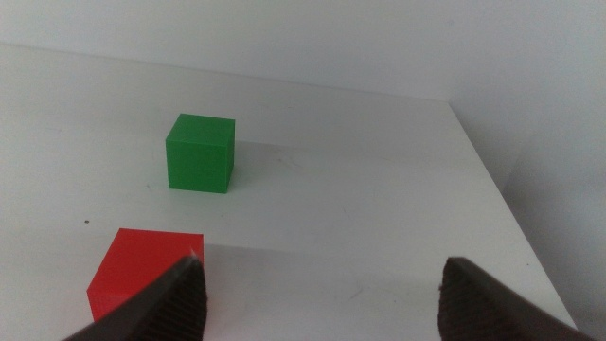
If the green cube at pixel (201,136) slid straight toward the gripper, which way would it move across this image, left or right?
right
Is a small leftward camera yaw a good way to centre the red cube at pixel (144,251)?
yes
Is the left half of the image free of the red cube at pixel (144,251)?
no
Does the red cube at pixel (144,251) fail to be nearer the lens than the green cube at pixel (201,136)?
no
